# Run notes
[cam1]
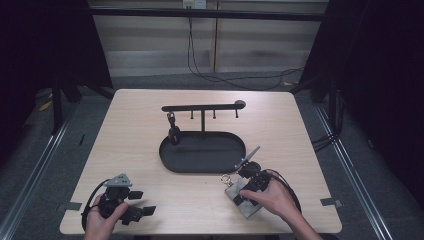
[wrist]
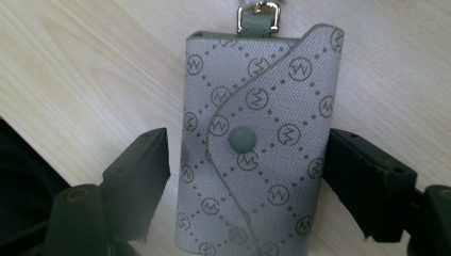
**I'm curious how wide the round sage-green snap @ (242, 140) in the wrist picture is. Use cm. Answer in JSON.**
{"value_cm": 1.0}

